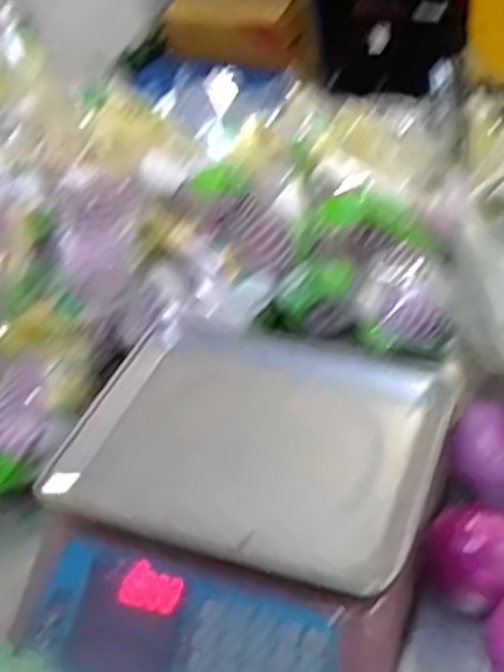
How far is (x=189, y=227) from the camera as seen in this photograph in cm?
103.2

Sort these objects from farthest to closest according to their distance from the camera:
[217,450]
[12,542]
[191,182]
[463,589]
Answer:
[191,182], [12,542], [217,450], [463,589]

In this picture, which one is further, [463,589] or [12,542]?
[12,542]

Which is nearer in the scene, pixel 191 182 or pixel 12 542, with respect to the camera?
pixel 12 542

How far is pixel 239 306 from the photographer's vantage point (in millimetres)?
1016

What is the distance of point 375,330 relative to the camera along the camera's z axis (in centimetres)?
96.1

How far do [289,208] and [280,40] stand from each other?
1.416 m

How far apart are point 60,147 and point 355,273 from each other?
0.392 metres

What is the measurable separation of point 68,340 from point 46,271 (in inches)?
3.26

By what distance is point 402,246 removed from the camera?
102.4 centimetres

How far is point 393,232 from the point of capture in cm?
102.4

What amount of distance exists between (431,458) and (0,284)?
0.510 m

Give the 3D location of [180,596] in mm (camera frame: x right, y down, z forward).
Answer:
(-57, 215, 742)

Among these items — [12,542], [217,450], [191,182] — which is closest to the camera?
[217,450]

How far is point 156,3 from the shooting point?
105.02 inches

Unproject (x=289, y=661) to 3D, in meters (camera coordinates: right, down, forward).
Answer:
(0.032, 0.255, 0.700)

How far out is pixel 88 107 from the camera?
3.459 feet

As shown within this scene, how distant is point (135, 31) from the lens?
259.2 centimetres

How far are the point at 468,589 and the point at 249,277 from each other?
45.8 centimetres

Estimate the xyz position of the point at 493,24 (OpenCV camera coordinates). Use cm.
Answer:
(69.3, -89.9, 226.3)

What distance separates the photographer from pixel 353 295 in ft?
3.258

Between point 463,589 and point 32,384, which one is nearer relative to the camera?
point 463,589

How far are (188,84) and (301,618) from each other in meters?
0.765
